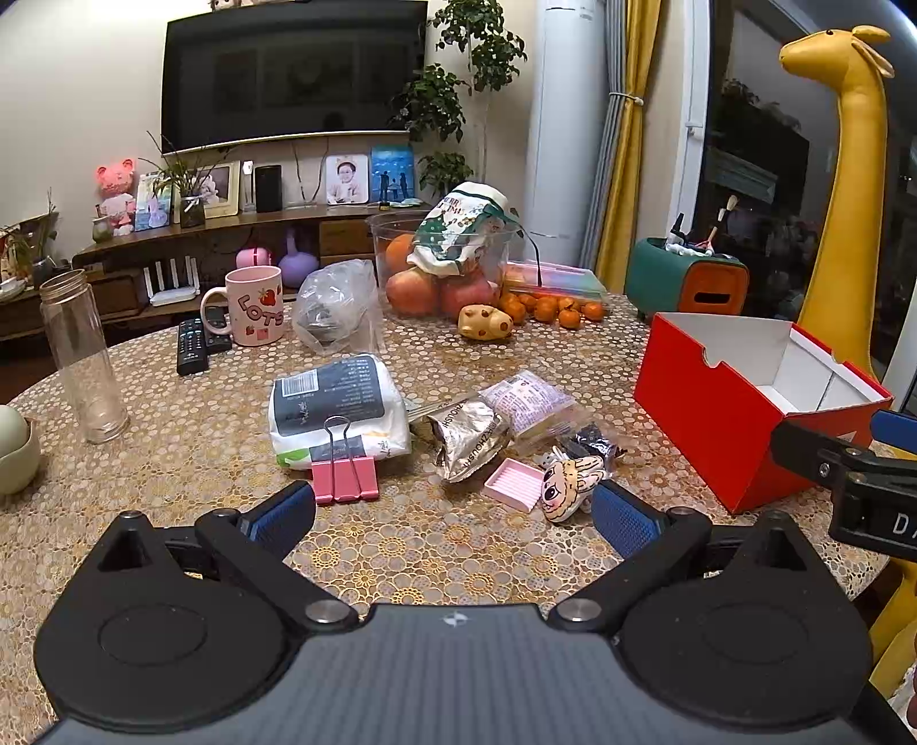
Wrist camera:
Two claims: the pink mug located at [255, 306] is to the left of the silver foil packet located at [470, 438], or the pink mug located at [255, 306] is to the right of the silver foil packet located at [470, 438], from the camera's view. Which direction appears in the false claim: left or right?
Answer: Right
Tap the silver foil packet located at [470, 438] on its side farthest from the pink mug located at [255, 306]. Does it scoot left or right as the camera sees it?
Answer: Left
